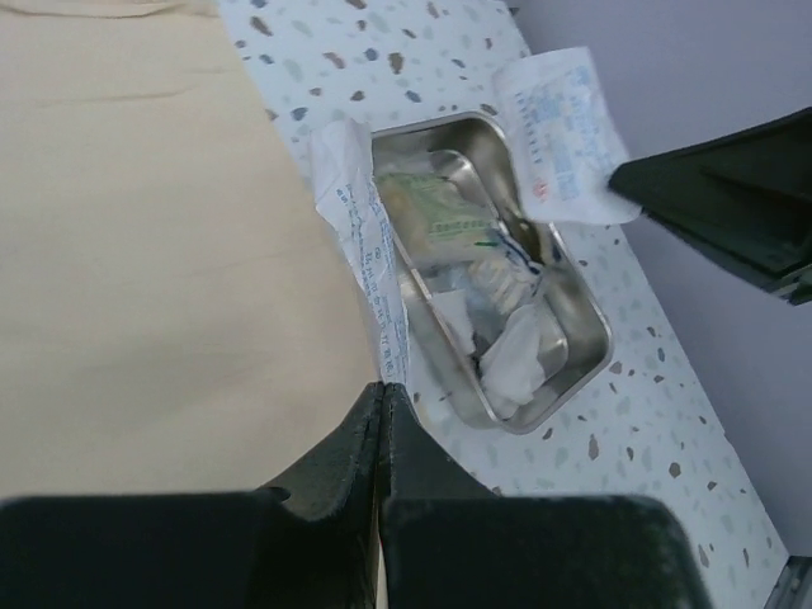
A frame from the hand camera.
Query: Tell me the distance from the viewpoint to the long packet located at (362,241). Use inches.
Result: About 5.1 inches
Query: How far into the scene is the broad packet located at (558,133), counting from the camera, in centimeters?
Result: About 23.2 centimeters
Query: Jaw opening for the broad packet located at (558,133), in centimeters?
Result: About 4.9 centimeters
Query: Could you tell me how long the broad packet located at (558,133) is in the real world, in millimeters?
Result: About 87 millimeters
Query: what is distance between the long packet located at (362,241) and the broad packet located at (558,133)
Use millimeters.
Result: About 146 millimeters
